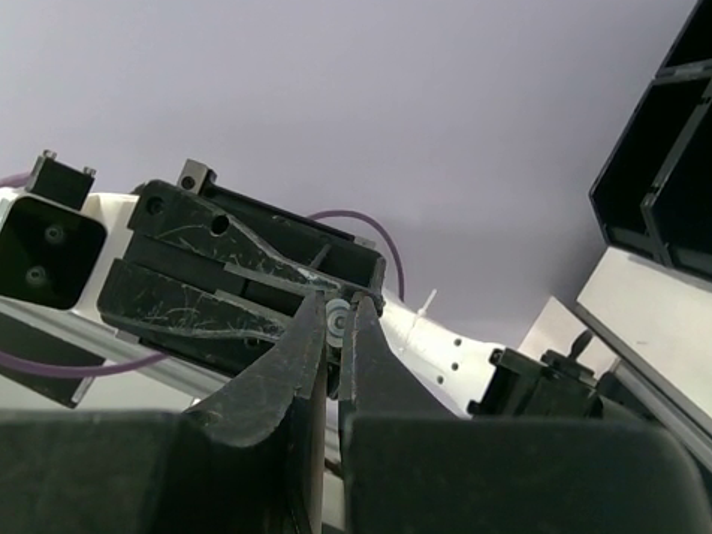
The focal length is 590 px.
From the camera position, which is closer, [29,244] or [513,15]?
[29,244]

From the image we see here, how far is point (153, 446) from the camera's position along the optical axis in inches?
1.33

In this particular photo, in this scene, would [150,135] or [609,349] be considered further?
[150,135]

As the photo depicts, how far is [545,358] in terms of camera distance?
47.5 cm

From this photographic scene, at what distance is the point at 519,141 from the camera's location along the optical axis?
2.337 feet

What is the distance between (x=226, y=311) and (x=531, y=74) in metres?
0.607

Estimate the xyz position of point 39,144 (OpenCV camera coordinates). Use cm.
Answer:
(-38.3, -14.9, 70.4)

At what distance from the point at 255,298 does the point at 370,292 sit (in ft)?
0.141

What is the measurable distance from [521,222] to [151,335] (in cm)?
59.6

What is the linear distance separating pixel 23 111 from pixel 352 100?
394mm

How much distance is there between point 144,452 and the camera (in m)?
0.033

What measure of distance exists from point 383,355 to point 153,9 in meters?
0.686

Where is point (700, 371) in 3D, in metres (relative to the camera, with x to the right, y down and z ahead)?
(0.286, 0.087, 0.484)

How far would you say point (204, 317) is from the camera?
0.206m

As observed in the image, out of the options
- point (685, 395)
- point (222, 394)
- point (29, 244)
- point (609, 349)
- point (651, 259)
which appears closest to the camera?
point (222, 394)

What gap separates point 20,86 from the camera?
685 mm

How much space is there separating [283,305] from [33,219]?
0.367ft

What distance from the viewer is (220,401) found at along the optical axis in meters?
0.084

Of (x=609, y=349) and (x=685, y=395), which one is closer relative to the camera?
(x=685, y=395)

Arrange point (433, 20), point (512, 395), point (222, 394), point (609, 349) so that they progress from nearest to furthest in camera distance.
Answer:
point (222, 394) < point (512, 395) < point (609, 349) < point (433, 20)

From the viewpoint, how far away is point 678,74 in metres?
0.563

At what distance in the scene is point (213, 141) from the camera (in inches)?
27.83

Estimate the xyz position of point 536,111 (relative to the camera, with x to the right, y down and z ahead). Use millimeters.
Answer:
(220, -190, 703)
